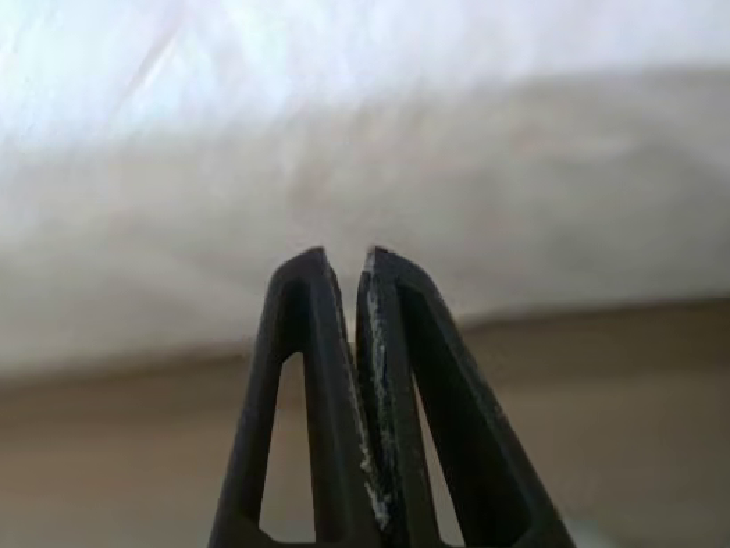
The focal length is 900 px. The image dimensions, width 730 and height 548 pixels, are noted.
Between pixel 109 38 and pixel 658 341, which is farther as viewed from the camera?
pixel 658 341

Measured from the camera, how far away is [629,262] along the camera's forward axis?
646 millimetres

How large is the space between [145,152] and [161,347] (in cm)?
21.1

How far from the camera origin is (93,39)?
609mm

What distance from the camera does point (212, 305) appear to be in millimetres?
693

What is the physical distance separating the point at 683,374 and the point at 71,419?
73.0 centimetres

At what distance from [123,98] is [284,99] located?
0.11 meters

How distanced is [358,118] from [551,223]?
0.498 ft

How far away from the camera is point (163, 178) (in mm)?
600

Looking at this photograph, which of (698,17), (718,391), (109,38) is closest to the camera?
(698,17)

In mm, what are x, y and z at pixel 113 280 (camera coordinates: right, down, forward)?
(-193, 5, 670)

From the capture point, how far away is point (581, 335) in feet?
3.38

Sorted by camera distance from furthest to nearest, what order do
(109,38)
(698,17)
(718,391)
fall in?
(718,391)
(109,38)
(698,17)

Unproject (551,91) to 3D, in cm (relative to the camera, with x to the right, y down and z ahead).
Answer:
(10.6, -10.6, 53.9)

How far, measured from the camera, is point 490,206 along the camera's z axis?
0.60m

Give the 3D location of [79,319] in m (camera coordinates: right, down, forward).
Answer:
(-0.235, 0.038, 0.717)

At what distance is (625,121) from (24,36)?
0.41 meters

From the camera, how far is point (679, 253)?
637 mm

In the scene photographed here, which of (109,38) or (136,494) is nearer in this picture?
(109,38)

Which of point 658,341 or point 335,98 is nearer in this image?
point 335,98

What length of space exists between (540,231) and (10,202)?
1.211ft

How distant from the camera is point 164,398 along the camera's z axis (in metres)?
1.10

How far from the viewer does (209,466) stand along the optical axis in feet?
3.44
